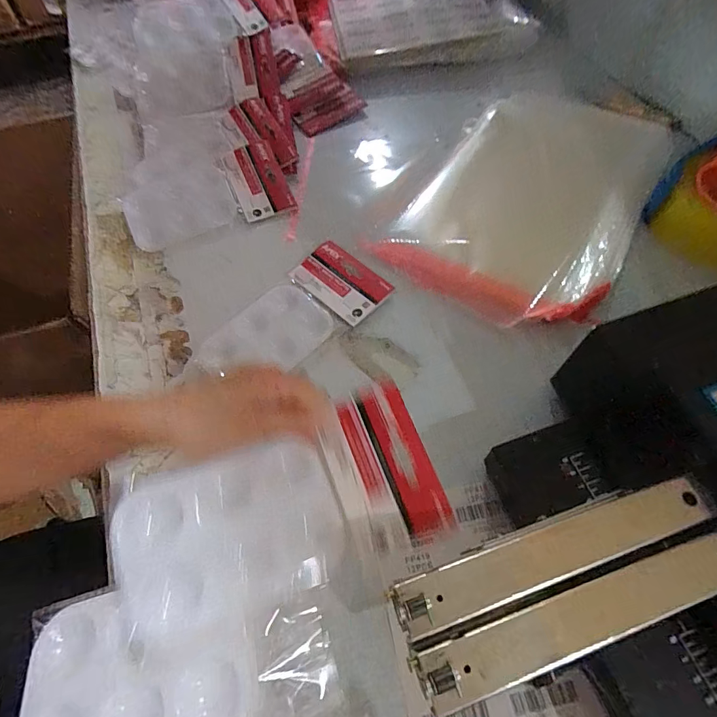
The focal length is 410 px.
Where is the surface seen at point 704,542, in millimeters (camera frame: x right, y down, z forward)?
(185, 98, 218)

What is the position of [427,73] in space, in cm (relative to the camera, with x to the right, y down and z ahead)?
(10.1, -41.6, 59.5)

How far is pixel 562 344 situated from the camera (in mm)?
375

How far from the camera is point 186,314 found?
17.18 inches

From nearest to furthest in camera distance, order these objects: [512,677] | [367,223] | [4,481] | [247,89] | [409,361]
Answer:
[512,677]
[4,481]
[409,361]
[367,223]
[247,89]

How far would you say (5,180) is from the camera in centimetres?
64.7

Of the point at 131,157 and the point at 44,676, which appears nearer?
the point at 44,676

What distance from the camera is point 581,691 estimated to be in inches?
10.64

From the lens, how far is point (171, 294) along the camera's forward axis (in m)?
0.449

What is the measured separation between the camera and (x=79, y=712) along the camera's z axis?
216 millimetres

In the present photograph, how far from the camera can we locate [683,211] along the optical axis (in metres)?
0.426

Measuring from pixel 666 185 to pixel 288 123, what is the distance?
462 millimetres

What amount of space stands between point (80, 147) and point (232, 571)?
0.648 metres

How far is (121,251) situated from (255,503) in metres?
0.380

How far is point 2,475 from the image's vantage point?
0.266 metres

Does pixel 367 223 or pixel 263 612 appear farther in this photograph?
pixel 367 223

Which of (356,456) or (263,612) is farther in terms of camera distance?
(356,456)

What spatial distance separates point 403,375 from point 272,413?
16.0 cm

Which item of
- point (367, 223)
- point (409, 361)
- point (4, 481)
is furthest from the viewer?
point (367, 223)

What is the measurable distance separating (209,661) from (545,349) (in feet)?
1.128

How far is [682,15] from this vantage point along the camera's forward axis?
50.3cm

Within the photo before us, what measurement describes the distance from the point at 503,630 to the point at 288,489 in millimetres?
139

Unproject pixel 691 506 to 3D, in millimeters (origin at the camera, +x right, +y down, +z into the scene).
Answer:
(185, 82, 226)
